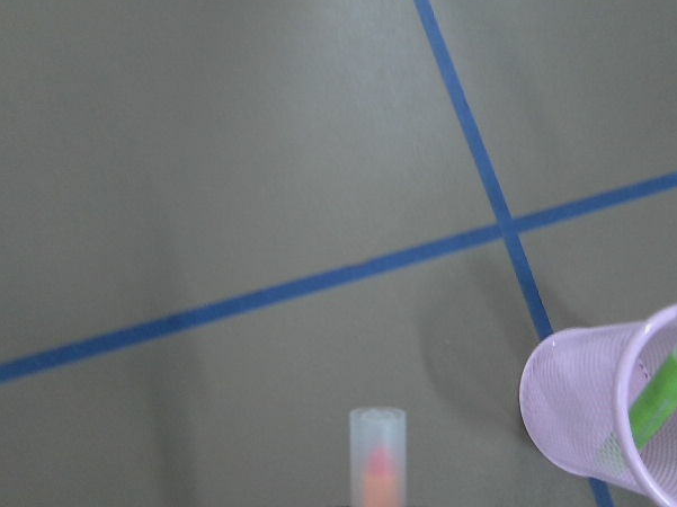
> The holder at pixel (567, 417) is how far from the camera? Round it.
25 centimetres.
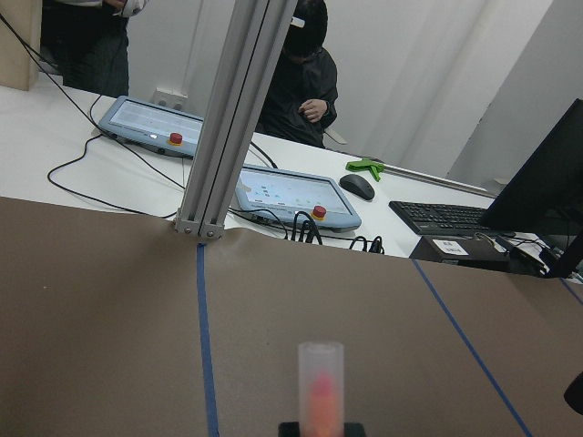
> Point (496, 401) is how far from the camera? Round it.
55 centimetres.
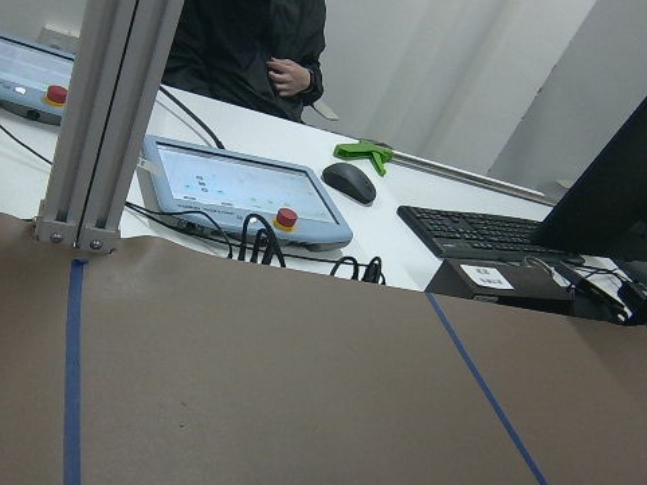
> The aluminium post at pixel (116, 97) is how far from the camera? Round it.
47 centimetres.
